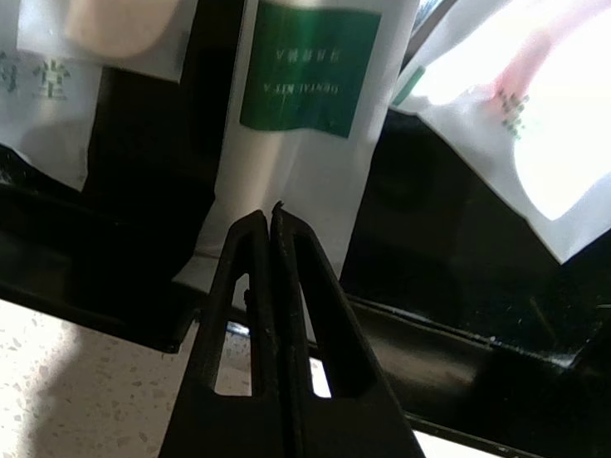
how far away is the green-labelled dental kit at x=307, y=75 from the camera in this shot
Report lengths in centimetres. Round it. 13 centimetres.
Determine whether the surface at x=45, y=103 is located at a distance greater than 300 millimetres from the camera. No.
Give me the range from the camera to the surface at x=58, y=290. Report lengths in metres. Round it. 0.12 metres.
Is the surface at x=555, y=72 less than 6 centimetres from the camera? No.
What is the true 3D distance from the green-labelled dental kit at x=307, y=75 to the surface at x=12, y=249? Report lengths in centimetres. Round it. 9 centimetres.
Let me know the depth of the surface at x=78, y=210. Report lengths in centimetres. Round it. 15 centimetres.
